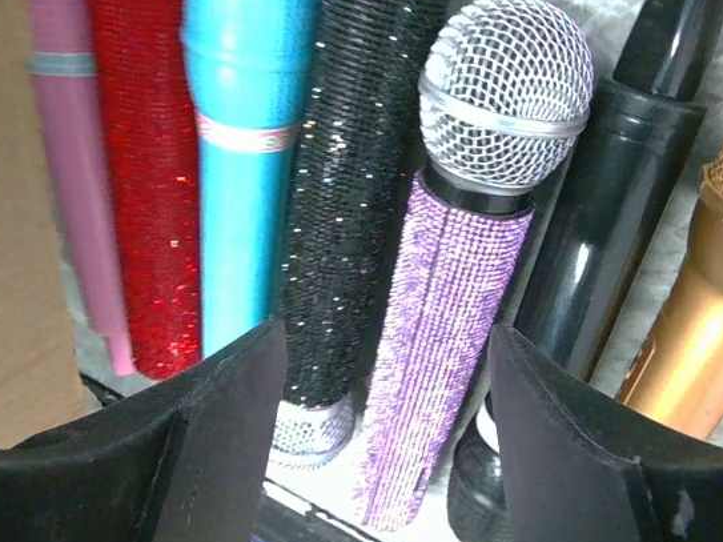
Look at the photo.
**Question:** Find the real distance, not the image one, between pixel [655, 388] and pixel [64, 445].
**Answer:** I get 18.1 centimetres.

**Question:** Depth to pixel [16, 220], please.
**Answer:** About 18.7 centimetres from the camera.

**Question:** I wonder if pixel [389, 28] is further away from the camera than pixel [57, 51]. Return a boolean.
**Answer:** False

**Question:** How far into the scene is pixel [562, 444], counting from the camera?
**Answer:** It's roughly 7.5 centimetres from the lens.

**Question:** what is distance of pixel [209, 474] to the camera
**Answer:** I'd say 9.6 centimetres.

